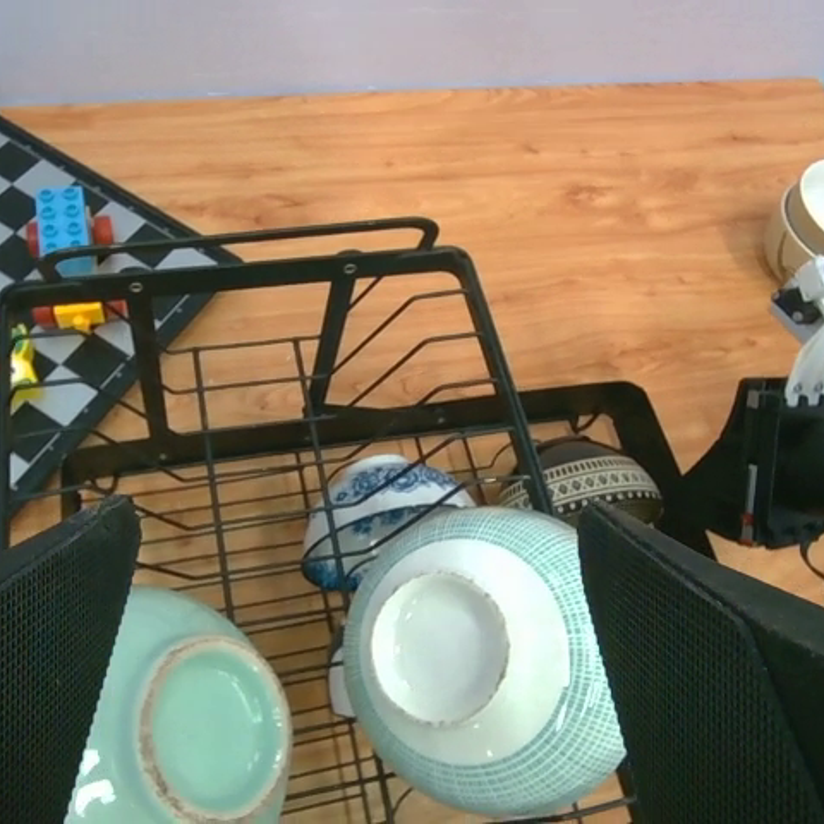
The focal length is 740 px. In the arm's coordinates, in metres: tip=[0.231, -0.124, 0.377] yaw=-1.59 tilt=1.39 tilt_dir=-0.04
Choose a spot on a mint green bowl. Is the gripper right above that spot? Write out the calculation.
Mint green bowl: at (186, 756)
Going straight down, the gripper lands at: (275, 731)
Gap right in the picture ≈ -0.034 m
Gap up in the picture ≈ -0.039 m
Picture right, in the arm's axes = (cos(yaw), sin(yaw)) = (cos(-1.59), sin(-1.59)) = (-0.019, -1.000)
Picture up, in the arm's axes = (-sin(yaw), cos(yaw)) = (1.000, -0.019)
Move = gap right * picture right + gap up * picture up = -0.034 * (-0.019, -1.000) + (-0.039) * (1.000, -0.019) = (-0.038, 0.035) m
New position = tip + move = (0.231, -0.124) + (-0.038, 0.035) = (0.193, -0.089) m
Length of the move = sqrt((-0.038)^2 + 0.035^2) = 0.052 m
Lined up (within 0.02 m)? 0.052 >= 0.02, so no
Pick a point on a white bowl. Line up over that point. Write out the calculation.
White bowl: at (378, 484)
Going straight down, the gripper lands at: (275, 731)
Gap right in the picture ≈ 0.046 m
Gap up in the picture ≈ 0.122 m
Picture right, in the arm's axes = (cos(yaw), sin(yaw)) = (cos(-1.59), sin(-1.59)) = (-0.019, -1.000)
Picture up, in the arm's axes = (-sin(yaw), cos(yaw)) = (1.000, -0.019)
Move = gap right * picture right + gap up * picture up = 0.046 * (-0.019, -1.000) + 0.122 * (1.000, -0.019) = (0.121, -0.048) m
New position = tip + move = (0.231, -0.124) + (0.121, -0.048) = (0.352, -0.172) m
Length of the move = sqrt(0.121^2 + (-0.048)^2) = 0.130 m
Lined up already (within 0.02 m)? 0.130 >= 0.02, so no
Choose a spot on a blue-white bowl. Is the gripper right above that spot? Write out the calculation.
Blue-white bowl: at (474, 661)
Going straight down, the gripper lands at: (275, 731)
Gap right in the picture ≈ 0.047 m
Gap up in the picture ≈ -0.011 m, ignoring height (the point only appears above the landing spot because of the viewpoint)
Picture right, in the arm's axes = (cos(yaw), sin(yaw)) = (cos(-1.59), sin(-1.59)) = (-0.019, -1.000)
Picture up, in the arm's axes = (-sin(yaw), cos(yaw)) = (1.000, -0.019)
Move = gap right * picture right + gap up * picture up = 0.047 * (-0.019, -1.000) + (-0.011) * (1.000, -0.019) = (-0.012, -0.047) m
New position = tip + move = (0.231, -0.124) + (-0.012, -0.047) = (0.219, -0.171) m
Length of the move = sqrt((-0.012)^2 + (-0.047)^2) = 0.049 m
Lined up (within 0.02 m)? 0.049 >= 0.02, so no
